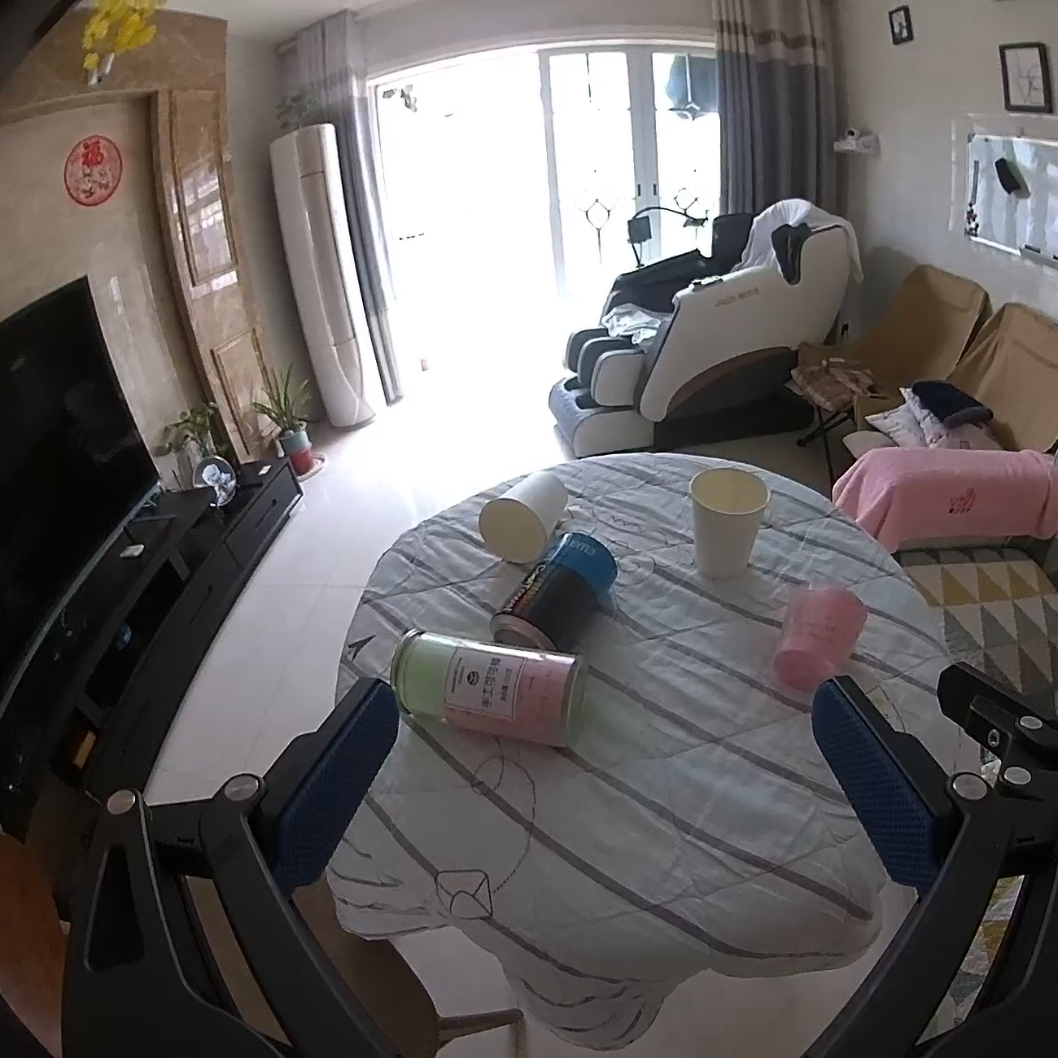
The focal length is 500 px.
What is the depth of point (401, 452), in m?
2.24
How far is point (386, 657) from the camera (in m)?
0.41
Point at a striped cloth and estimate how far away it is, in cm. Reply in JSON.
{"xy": [692, 835], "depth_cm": 27.9}
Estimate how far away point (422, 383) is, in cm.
294.8
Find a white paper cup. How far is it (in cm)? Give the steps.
Position in the image: (732, 497)
Edges: (727, 467), (736, 576)
Size in pixels = sqrt((736 - 727)^2 + (576 - 467)^2) = 109 px
Actual size ≈ 10.3 cm
Distance = focal length * actual size / size in pixels = 500 * 10.3 / 109 = 47.2 cm
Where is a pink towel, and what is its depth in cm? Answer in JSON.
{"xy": [904, 494], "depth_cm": 86.1}
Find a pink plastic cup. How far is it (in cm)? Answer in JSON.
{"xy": [823, 615], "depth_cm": 34.8}
